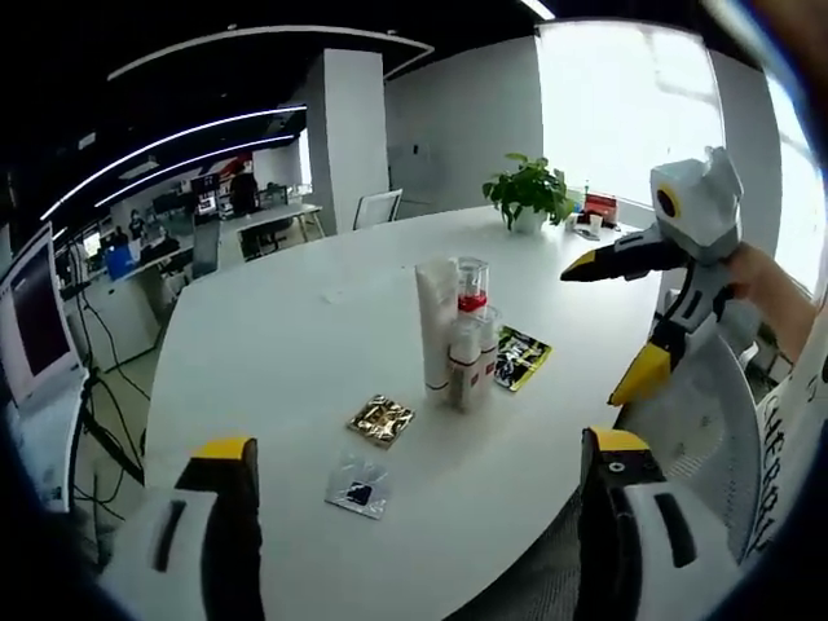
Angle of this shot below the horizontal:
30°
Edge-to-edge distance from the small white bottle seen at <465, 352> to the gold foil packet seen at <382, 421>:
2in
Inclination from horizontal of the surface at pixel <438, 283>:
82°
